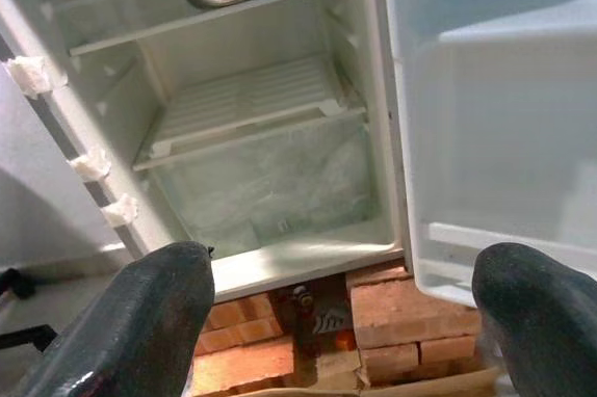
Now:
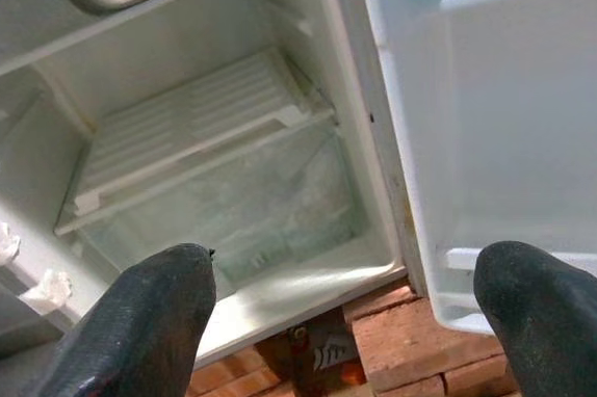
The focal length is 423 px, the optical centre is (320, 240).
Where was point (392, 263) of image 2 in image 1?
[393, 244]
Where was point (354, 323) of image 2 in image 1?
[353, 289]
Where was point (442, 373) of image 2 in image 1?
[418, 342]
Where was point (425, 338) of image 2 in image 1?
[408, 308]
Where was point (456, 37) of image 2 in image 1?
[448, 61]
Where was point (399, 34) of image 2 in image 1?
[410, 53]
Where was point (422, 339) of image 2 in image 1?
[406, 308]
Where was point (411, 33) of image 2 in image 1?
[418, 54]
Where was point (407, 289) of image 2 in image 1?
[402, 269]
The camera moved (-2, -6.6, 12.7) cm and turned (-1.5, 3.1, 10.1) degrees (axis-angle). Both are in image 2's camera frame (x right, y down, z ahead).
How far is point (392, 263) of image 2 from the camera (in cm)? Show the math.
In image 1: (393, 244)
Lens distortion: small
Corrected for the turn = (393, 244) rotated by (1.5, -3.1, -10.1) degrees = (368, 222)
Shift in y = 222 - 263 = -41 px
Pixels from centre = 222 - 240 = -18 px
Depth = (focal length · move down - pixels from centre · move ahead) / shift = (423 · (-6.6) - (-18) · 12.7) / (-41) = (-2791.8 - (-228.6)) / (-41) = -2563.2 / (-41) = 62.5 cm
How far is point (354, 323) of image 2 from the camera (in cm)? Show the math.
In image 1: (353, 289)
Lens distortion: small
Corrected for the turn = (353, 289) rotated by (1.5, -3.1, -10.1) degrees = (337, 273)
Shift in y = 273 - 323 = -50 px
Pixels from centre = 273 - 240 = 33 px
Depth = (focal length · move down - pixels from centre · move ahead) / shift = (423 · (-6.6) - 33 · 12.7) / (-50) = (-2791.8 - 419.1) / (-50) = -3210.9 / (-50) = 64.2 cm
